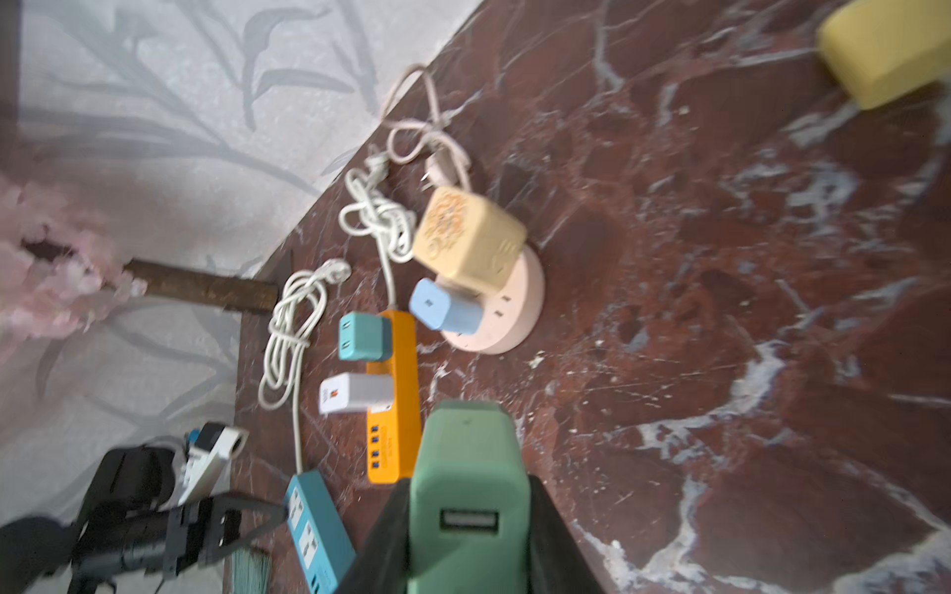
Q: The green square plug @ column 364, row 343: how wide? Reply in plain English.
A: Close to 5.0 cm.
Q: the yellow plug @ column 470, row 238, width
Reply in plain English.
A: Around 7.6 cm across.
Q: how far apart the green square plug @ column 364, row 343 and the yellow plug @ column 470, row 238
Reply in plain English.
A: About 15.9 cm apart.
